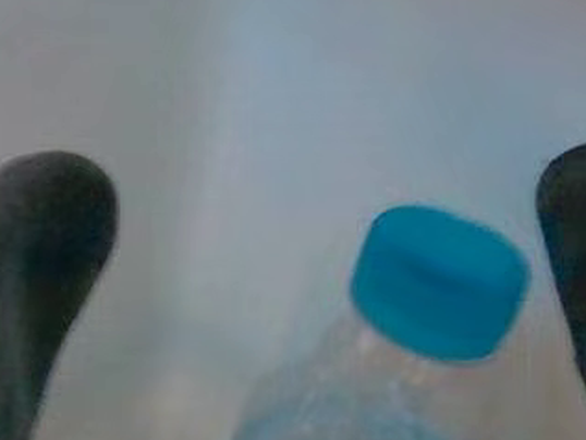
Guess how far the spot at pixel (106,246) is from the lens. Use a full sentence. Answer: The distance from the camera to the spot at pixel (106,246) is 9.7 cm.
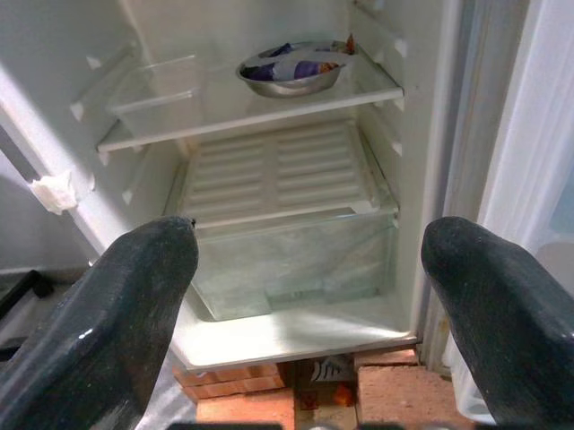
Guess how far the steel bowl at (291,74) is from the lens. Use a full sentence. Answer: The distance from the camera to the steel bowl at (291,74) is 45.1 cm.
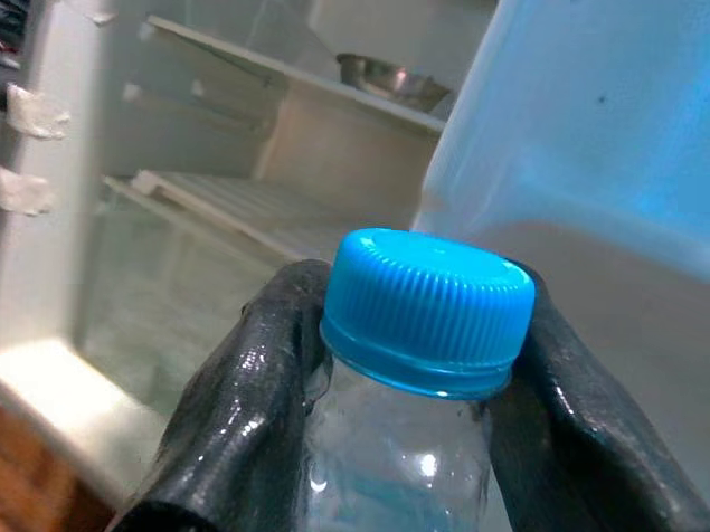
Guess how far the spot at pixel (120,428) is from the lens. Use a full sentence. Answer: The distance from the camera to the spot at pixel (120,428) is 47.1 cm.
